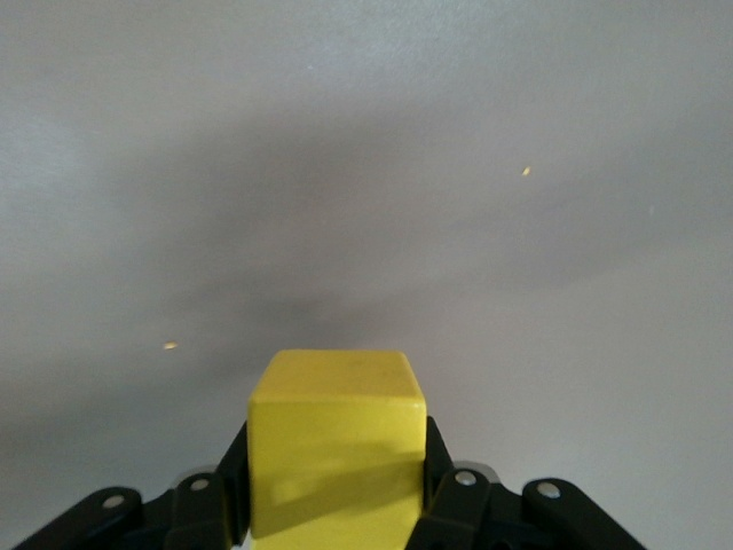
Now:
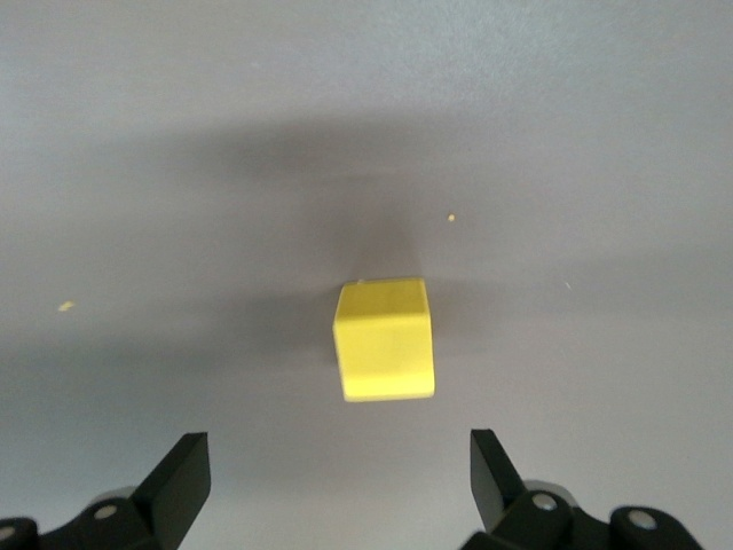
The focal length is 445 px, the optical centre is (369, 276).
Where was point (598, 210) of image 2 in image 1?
[673, 131]
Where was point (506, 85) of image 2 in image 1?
[559, 29]
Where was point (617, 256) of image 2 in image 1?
[700, 172]
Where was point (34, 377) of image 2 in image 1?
[147, 434]
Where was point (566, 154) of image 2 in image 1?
[631, 83]
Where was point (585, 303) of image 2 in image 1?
[675, 227]
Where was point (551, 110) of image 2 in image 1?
[608, 43]
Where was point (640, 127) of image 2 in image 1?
[705, 34]
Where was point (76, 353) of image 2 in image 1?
[182, 402]
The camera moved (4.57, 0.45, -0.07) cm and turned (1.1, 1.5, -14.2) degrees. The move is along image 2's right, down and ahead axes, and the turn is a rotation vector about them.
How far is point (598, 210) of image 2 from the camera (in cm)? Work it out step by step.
In image 1: (673, 131)
Lens distortion: small
With the camera's turn undone = (673, 131) rotated by (-1.1, -1.5, 14.2) degrees = (679, 218)
Shift in x = 679 - 598 = 81 px
Pixels from centre = 679 - 369 = 310 px
Depth = (focal length * move right - pixels from centre * move ahead) / shift = (445 * 4.57 - 310 * (-0.07)) / 81 = (2033.65 - (-21.7)) / 81 = 2055.35 / 81 = 25.4 cm
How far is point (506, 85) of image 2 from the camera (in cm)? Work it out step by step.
In image 1: (559, 29)
Lens distortion: small
With the camera's turn undone = (559, 29) rotated by (-1.1, -1.5, 14.2) degrees = (596, 94)
Shift in x = 596 - 506 = 90 px
Pixels from centre = 596 - 369 = 227 px
Depth = (focal length * move right - pixels from centre * move ahead) / shift = (445 * 4.57 - 227 * (-0.07)) / 90 = (2033.65 - (-15.89)) / 90 = 2049.54 / 90 = 22.8 cm
